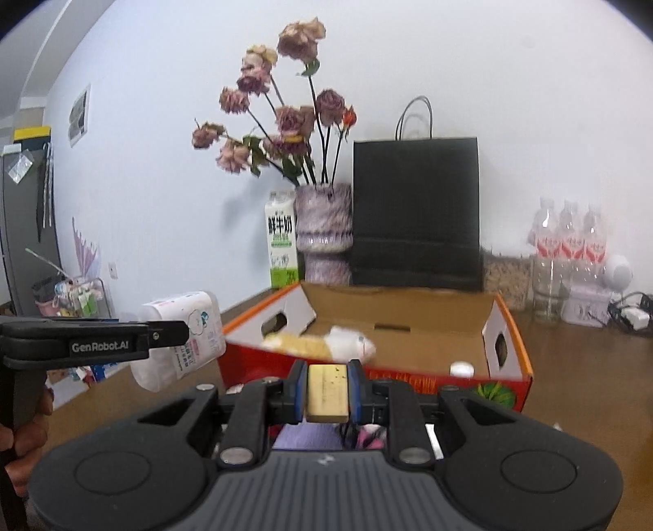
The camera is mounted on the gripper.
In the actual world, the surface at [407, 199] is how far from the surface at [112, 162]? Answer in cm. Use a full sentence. Measured in 3D, the distance from the surface at [407, 199] to the surface at [112, 162] is 140.8 cm.
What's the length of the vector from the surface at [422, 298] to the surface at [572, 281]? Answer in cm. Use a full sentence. Measured in 3D, the distance from the surface at [422, 298] to the surface at [572, 281] is 33.9 cm.
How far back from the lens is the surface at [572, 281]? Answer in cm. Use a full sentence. The camera sees the surface at [572, 281] at a depth of 45.5 cm.
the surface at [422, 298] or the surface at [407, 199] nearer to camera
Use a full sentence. For the surface at [422, 298] versus the surface at [407, 199], closer to the camera is the surface at [422, 298].
